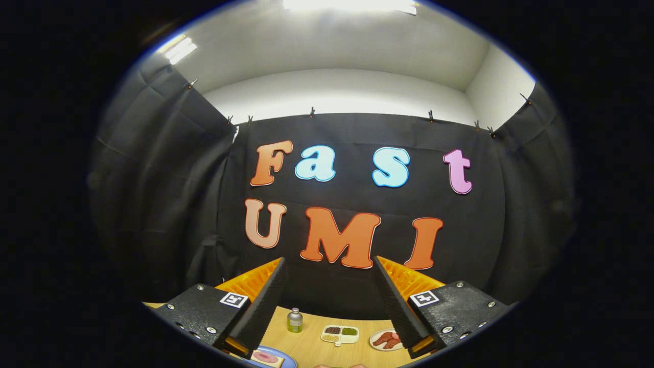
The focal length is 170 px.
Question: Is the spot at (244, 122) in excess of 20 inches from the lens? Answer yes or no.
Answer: yes

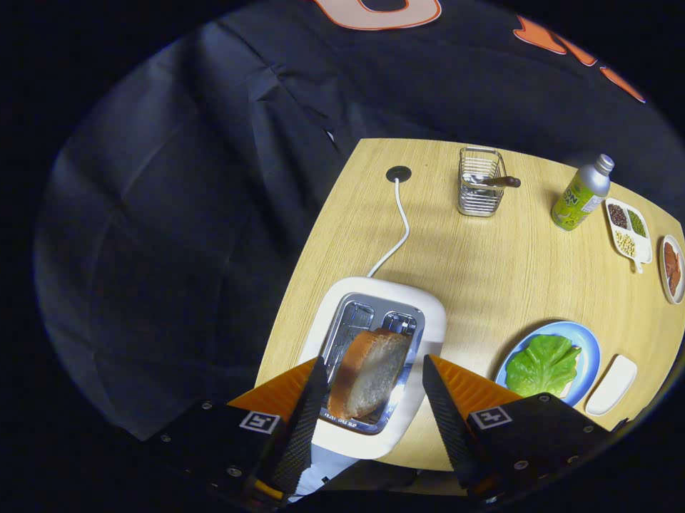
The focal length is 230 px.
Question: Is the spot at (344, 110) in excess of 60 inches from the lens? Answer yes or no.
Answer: no

